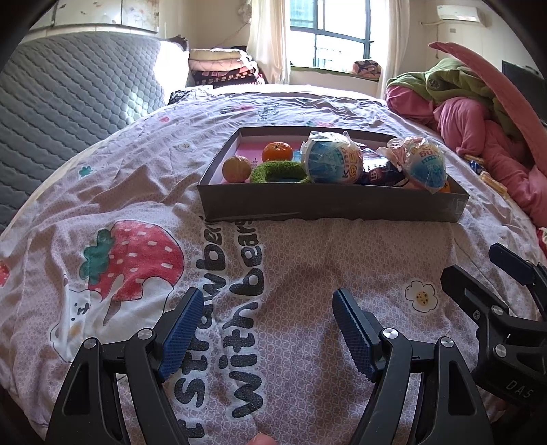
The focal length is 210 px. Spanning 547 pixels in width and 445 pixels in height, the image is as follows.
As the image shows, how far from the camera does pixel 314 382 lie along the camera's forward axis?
89mm

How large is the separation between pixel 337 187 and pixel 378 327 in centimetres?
12.1

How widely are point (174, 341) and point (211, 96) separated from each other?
107.1cm

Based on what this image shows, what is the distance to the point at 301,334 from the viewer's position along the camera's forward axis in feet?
0.368

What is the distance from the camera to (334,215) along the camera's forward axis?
0.186 metres

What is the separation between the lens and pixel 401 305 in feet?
0.408

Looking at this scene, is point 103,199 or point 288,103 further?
point 288,103

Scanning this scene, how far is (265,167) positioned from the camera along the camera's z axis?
0.216m

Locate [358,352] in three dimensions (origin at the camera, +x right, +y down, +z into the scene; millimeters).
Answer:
(37, 49, 73)

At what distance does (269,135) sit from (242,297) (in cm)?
30.5

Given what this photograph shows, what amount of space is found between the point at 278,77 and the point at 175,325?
8.883 feet

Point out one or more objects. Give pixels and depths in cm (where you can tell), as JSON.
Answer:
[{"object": "walnut", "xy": [236, 169], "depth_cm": 21.5}, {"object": "dark snack packet", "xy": [382, 173], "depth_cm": 19.1}, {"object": "grey quilted headboard", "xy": [68, 99]}, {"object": "green fuzzy ring", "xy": [279, 173]}, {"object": "shallow dark box", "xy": [328, 205], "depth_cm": 17.9}]

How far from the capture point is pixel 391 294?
0.131 metres

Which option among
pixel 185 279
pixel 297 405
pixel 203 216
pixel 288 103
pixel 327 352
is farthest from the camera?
pixel 288 103

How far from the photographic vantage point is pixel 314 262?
0.483 ft

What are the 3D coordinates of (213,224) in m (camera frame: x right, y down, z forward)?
(-0.051, -0.009, 0.186)

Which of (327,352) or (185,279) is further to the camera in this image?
(185,279)

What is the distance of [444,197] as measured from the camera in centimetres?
16.4
